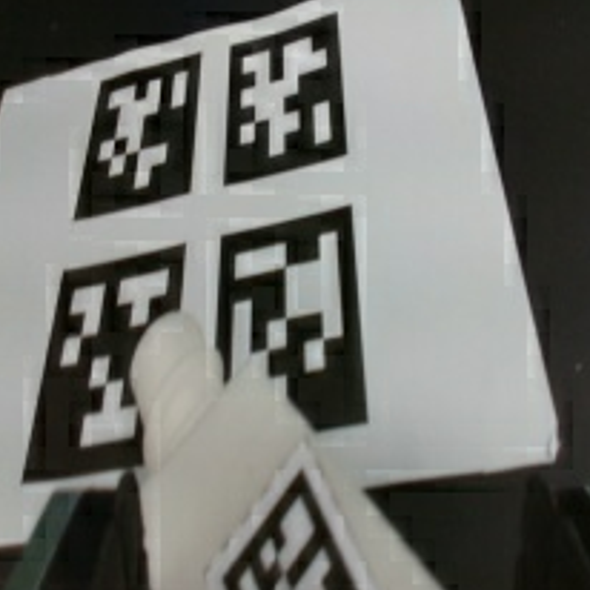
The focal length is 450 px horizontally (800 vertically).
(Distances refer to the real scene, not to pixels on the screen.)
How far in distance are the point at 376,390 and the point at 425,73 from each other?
0.081m

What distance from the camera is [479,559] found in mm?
115

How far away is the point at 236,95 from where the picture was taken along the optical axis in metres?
0.190

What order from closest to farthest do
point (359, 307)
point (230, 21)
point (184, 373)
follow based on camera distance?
1. point (184, 373)
2. point (359, 307)
3. point (230, 21)

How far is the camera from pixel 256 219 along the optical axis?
0.166 meters

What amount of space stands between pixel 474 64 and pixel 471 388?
8.0 centimetres

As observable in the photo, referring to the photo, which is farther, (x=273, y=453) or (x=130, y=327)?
(x=130, y=327)

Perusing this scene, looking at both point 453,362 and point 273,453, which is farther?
point 453,362

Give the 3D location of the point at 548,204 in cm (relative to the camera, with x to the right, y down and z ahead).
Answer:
(8.2, -1.7, 14.6)

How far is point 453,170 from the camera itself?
0.515 feet

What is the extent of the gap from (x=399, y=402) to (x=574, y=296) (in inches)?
2.18

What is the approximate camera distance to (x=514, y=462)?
0.121m

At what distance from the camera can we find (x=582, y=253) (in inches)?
5.44

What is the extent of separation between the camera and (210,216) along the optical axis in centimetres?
17.0

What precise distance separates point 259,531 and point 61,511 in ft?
0.117

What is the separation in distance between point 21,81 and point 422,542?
217mm

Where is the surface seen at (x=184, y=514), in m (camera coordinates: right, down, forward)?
(-0.023, 0.026, 0.096)

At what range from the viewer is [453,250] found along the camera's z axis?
0.146 m

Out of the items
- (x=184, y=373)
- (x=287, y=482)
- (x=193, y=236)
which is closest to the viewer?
(x=287, y=482)

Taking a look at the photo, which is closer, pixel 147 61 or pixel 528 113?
pixel 528 113

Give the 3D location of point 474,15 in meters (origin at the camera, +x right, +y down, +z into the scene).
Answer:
(0.072, -0.064, 0.181)

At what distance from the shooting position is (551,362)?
129mm

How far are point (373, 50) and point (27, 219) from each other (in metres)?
0.147
